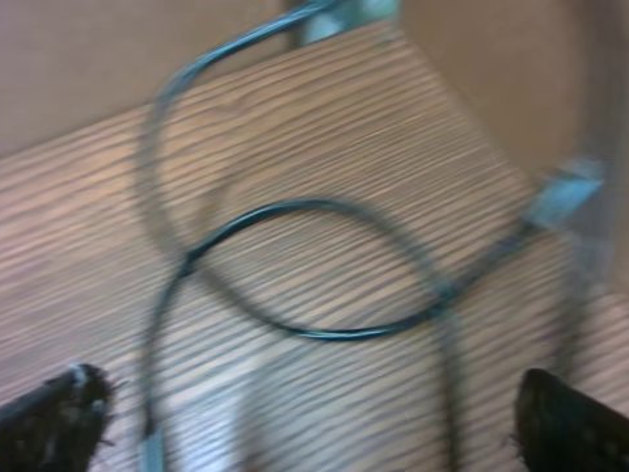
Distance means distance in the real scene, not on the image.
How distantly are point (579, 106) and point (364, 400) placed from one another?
146mm

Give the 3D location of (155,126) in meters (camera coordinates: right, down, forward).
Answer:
(-0.092, -0.064, 0.246)

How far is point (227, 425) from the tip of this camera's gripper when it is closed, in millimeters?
95

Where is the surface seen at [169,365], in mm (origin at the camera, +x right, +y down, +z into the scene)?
(-63, 56, 185)

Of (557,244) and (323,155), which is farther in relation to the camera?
(323,155)

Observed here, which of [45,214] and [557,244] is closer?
[557,244]

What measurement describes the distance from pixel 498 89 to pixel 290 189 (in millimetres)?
114

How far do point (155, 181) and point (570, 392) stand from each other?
0.21 metres

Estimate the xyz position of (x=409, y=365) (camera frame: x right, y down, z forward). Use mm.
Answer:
(40, 54, 178)

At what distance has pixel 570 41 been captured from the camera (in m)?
0.16

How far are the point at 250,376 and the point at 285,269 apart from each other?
50mm

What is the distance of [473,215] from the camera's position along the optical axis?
207 mm

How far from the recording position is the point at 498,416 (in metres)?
0.17

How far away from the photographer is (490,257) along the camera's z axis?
0.646 feet

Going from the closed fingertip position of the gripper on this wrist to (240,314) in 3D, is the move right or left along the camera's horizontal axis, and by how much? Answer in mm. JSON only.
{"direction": "left", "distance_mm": 34}

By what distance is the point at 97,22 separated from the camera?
0.680 feet

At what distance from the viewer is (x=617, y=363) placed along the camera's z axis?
172mm

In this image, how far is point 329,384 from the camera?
0.18 m

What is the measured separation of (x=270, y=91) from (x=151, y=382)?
0.559 feet

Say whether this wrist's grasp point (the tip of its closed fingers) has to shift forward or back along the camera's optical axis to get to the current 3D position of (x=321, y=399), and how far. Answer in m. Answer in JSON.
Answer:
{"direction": "forward", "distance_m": 0.080}

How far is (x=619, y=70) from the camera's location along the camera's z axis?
0.15 metres

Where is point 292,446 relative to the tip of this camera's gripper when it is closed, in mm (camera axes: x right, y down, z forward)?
(-9, 48, 72)

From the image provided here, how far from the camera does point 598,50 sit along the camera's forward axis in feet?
0.49
